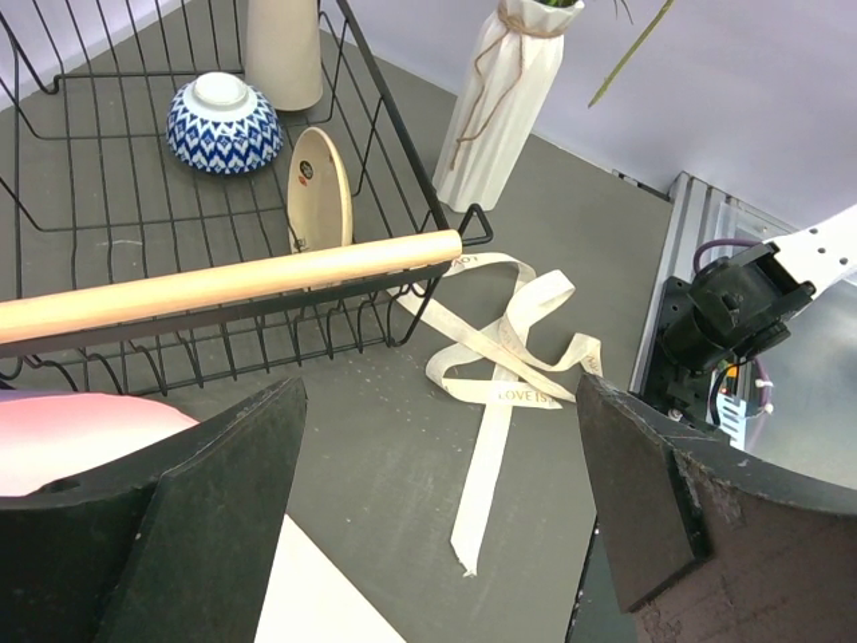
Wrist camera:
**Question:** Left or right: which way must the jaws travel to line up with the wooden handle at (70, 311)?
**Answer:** left

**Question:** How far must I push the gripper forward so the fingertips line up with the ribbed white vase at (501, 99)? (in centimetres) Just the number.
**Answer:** 38.1

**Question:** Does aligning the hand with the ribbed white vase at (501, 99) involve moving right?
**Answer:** Yes.

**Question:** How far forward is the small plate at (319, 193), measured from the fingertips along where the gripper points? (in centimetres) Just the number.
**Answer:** 31.7

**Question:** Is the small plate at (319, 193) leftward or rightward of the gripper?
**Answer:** left

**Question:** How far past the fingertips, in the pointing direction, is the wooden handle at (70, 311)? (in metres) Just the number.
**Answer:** 0.076

